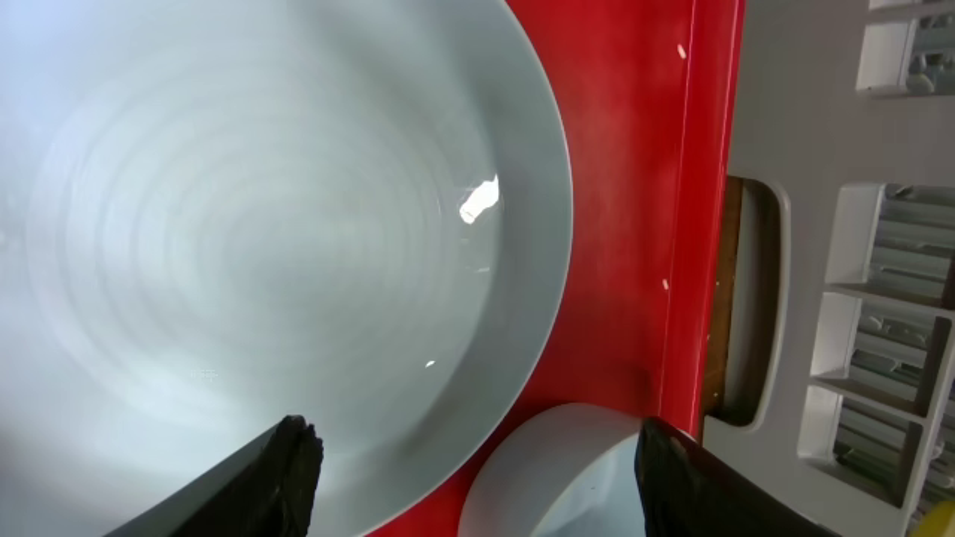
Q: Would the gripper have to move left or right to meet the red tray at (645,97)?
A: right
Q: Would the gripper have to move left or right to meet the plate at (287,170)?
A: left
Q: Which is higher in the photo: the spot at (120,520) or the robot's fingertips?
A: the robot's fingertips
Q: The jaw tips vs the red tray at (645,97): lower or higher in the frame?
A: lower
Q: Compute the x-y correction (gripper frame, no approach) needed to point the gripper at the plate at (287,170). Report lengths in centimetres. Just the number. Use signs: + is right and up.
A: (-5.2, 3.8)
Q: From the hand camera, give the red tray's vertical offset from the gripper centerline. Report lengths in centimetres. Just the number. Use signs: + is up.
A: 4.9
